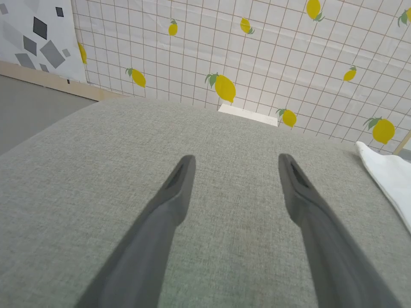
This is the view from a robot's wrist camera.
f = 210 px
1. how about the lemon-patterned wall at column 254, row 51, is it farther than 100 cm from the camera
Answer yes or no.
No.
2. Depth reading at the surface at column 241, row 279? Reply in plain English.
I'd estimate 11.7 cm.
3. How far away does the surface at column 313, row 75 sit from the point where this was shot? Reply in plain English.
About 65.1 cm from the camera.
